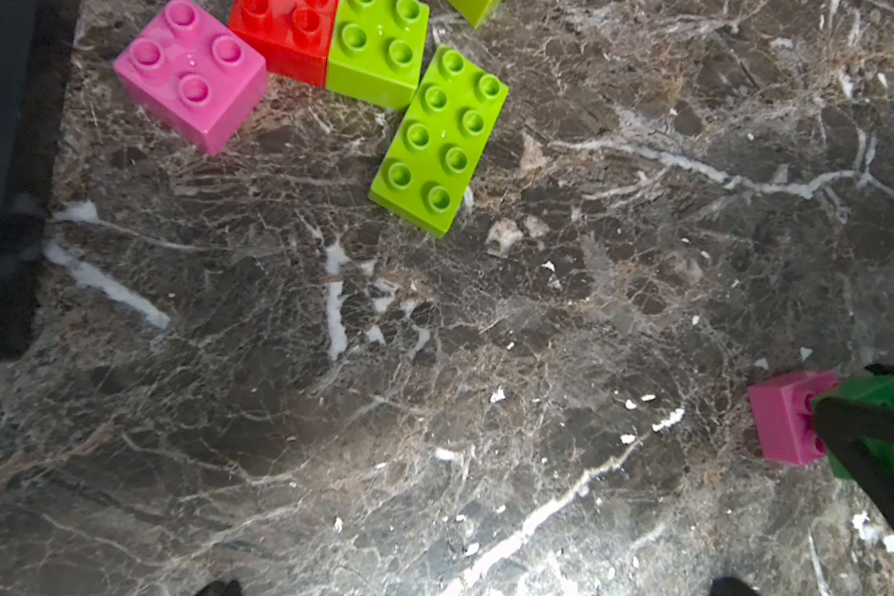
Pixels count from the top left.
A robot computes the horizontal offset from the green toy block at pixel column 424, row 177 to the lego at pixel column 187, row 68 in image pixels, with x increasing rightward. Is that offset positive or negative? -> negative
If the lego at pixel column 187, row 68 tows the green toy block at pixel column 424, row 177 behind it, which way is the pair heading in the image, right or left? -> left
